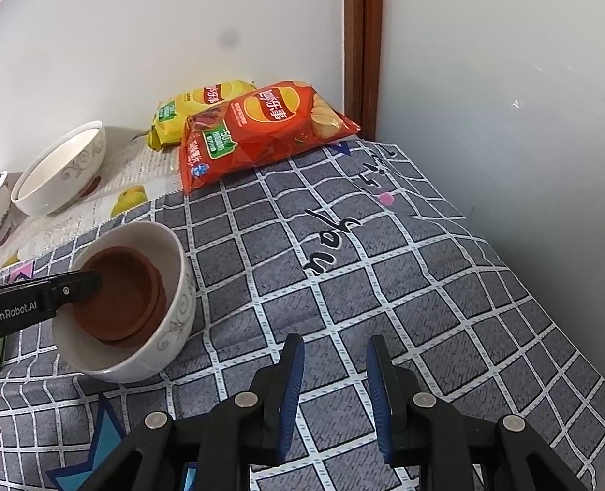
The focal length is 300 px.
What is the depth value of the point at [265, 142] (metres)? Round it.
0.30 m

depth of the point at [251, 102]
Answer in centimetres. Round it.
31 cm

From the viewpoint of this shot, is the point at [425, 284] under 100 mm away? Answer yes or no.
No

